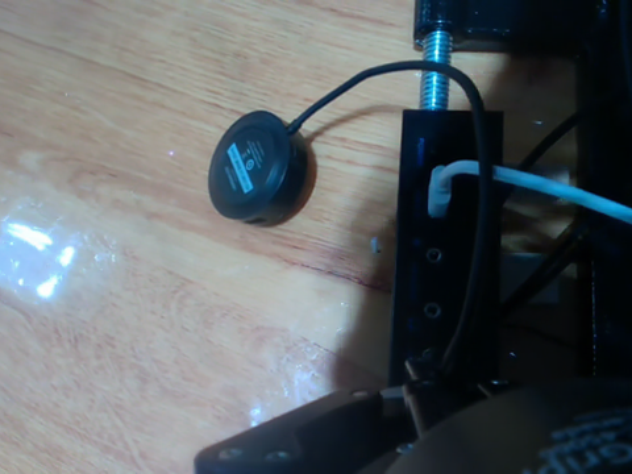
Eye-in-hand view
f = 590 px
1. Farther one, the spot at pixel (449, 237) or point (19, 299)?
point (19, 299)
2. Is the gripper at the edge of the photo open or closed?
Unclear from this view
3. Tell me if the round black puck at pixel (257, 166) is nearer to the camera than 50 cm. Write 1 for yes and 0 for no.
1
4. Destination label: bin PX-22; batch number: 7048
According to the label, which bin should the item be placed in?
Bin PX-22
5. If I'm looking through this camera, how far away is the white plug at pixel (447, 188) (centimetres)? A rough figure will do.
22 cm
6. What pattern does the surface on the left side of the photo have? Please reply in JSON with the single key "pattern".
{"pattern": "wood grain"}
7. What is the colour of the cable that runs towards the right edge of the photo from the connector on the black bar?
The cable is white.
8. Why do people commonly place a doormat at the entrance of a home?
A doormat allows people to wipe dirt and moisture from their shoes before they enter.
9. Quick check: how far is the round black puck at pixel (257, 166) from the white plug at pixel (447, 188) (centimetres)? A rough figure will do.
12 cm
